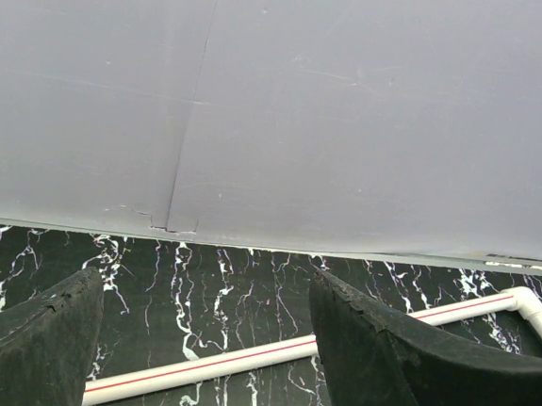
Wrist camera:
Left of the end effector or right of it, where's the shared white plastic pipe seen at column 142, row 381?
left

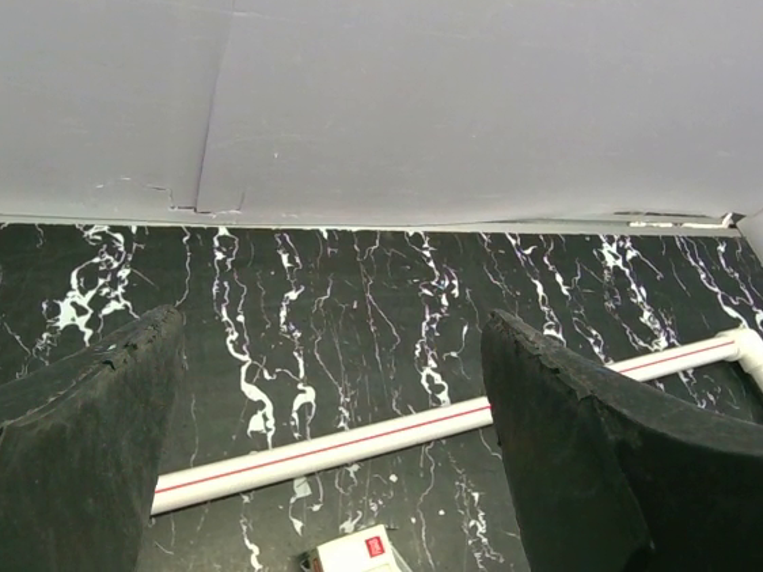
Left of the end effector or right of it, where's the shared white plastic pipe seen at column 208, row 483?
left

